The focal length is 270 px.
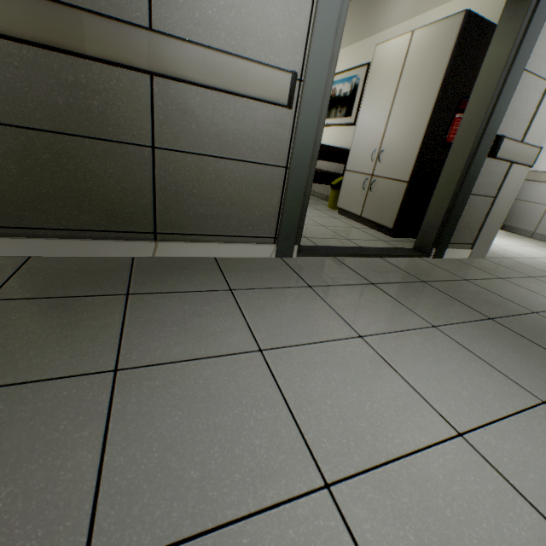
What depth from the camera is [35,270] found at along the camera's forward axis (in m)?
1.37

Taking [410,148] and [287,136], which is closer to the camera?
[287,136]

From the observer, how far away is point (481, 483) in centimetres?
73

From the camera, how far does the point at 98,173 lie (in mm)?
1463

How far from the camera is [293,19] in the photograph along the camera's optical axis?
58.4 inches

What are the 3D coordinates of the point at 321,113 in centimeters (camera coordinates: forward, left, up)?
(175, -31, 102)

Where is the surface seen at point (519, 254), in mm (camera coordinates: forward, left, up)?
(3572, -3221, 240)

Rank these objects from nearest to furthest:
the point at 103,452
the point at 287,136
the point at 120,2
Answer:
the point at 103,452
the point at 120,2
the point at 287,136

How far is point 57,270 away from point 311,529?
1543 millimetres

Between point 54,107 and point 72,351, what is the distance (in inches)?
45.8

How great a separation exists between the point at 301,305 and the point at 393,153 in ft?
8.71

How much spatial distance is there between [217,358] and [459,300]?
1.70 m

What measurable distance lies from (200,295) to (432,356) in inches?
44.4

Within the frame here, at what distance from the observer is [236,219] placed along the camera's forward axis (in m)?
1.85

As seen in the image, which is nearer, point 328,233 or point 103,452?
point 103,452

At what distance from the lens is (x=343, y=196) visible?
13.3 feet

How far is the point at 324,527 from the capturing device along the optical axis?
591 millimetres

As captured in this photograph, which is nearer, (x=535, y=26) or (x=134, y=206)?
(x=134, y=206)

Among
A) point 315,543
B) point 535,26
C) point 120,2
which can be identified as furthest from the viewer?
point 535,26

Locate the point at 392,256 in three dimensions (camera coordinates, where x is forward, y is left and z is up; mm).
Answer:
(2543, -1109, 155)

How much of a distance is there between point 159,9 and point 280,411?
180cm

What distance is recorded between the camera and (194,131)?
154 cm

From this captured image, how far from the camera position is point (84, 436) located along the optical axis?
0.69 meters
